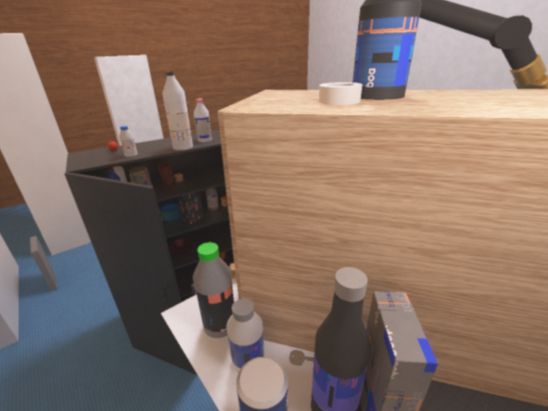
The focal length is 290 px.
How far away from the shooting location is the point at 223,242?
166.4 cm

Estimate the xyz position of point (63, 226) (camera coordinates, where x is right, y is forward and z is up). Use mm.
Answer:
(-1655, 2226, -169)

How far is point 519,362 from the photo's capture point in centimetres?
36.9

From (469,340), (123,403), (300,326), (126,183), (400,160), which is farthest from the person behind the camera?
(123,403)

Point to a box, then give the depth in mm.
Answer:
(395,365), 267 mm

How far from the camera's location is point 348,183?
0.32m

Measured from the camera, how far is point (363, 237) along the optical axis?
0.34 metres

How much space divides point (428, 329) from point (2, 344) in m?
2.10

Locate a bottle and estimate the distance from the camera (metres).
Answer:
[213,290], 0.438 metres

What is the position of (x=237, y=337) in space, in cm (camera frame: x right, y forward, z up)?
(-5.0, 39.3, -18.1)

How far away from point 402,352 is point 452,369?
0.20 metres

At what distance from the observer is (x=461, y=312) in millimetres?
358

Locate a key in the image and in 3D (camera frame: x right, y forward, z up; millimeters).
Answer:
(299, 357), at (39, 451, -238)

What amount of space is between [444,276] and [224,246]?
138.5cm

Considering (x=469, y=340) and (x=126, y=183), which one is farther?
(x=126, y=183)

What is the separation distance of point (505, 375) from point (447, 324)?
0.364ft

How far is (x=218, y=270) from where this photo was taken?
439 millimetres

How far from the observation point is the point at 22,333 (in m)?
1.61

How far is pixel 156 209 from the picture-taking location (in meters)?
0.95
